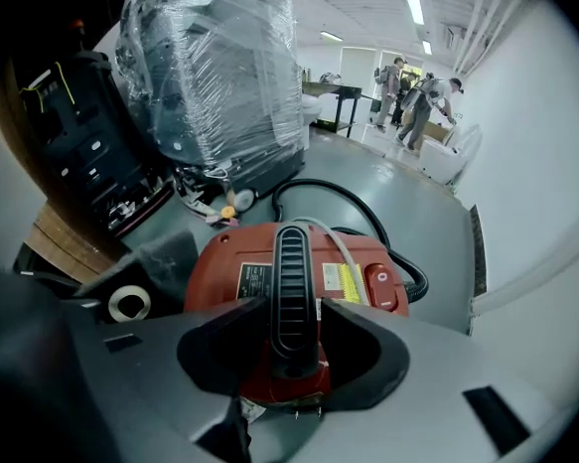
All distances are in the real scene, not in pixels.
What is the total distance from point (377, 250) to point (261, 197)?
0.755 m

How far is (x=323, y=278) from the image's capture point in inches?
5.62

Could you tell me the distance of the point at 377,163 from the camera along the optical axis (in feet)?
3.682

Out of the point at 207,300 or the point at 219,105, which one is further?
the point at 219,105

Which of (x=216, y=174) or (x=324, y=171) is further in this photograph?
(x=324, y=171)

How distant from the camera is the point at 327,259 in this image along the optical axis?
0.510 ft

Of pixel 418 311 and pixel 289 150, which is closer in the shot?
pixel 418 311

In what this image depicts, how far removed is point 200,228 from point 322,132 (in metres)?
1.614

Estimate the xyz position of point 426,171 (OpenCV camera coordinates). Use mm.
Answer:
(1926, -827, 1568)

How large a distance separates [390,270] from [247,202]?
2.330ft

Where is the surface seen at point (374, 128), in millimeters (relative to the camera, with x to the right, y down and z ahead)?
(1884, -2254, 2622)

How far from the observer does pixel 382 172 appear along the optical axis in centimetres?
103.7

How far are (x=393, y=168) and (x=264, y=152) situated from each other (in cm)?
113.9

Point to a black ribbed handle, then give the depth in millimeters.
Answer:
(293, 278), 113 millimeters

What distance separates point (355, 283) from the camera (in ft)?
0.460

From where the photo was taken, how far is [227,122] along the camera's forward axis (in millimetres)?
435

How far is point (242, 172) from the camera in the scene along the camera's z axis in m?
0.617

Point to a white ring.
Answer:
(128, 303)

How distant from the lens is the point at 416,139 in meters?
1.925
